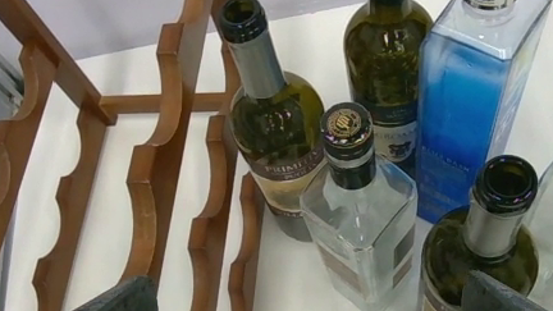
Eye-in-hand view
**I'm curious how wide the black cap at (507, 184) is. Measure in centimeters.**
2.9 centimeters

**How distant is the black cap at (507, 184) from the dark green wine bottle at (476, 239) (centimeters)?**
Around 5.1 centimeters.

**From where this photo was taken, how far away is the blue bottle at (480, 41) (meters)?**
It's 0.320 meters away.

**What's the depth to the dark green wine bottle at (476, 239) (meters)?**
0.306 meters from the camera.

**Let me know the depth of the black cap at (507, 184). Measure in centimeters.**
It's roughly 26.4 centimeters from the lens.

